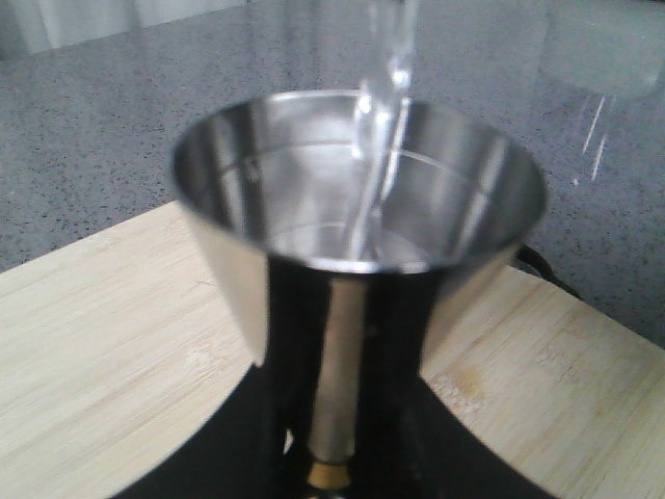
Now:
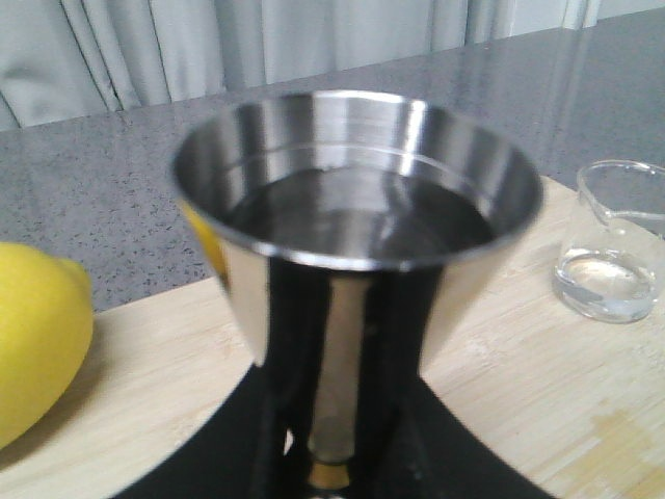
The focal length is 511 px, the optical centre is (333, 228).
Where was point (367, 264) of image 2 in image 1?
moved
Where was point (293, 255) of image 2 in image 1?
moved
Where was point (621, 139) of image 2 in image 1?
[414, 94]
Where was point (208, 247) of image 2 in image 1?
moved
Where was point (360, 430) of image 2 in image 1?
on the gripper
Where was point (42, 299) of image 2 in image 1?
out of view
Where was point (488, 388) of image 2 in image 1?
[203, 397]
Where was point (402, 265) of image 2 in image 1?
moved
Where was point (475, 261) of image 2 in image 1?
moved
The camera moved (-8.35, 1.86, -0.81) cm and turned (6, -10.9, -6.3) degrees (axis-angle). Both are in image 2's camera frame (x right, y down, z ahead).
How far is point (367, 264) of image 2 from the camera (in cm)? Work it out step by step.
Match in image 1: it moved, so can't triangulate
Depth by eye ≈ 5.0 cm
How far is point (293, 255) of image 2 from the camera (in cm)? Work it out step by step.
Match in image 1: it moved, so can't triangulate
Depth by eye ≈ 5.2 cm
